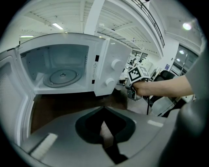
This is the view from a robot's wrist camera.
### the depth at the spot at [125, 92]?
Estimated at 335 mm.

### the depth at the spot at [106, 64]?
Estimated at 158 mm.

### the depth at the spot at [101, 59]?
Estimated at 152 mm.

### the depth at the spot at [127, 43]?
Estimated at 1552 mm.

